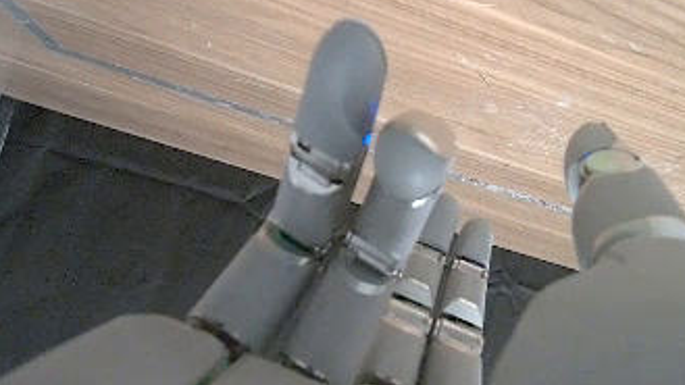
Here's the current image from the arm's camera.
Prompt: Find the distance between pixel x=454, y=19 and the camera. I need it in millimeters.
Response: 267 millimeters

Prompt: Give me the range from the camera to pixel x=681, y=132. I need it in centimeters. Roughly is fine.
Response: 28 centimeters

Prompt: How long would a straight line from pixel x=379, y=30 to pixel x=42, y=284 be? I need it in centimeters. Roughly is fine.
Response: 65 centimeters

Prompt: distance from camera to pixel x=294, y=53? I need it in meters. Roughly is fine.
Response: 0.37 meters

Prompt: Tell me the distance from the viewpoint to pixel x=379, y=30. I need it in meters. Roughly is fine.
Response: 0.30 meters

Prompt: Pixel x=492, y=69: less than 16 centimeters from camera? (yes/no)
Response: no

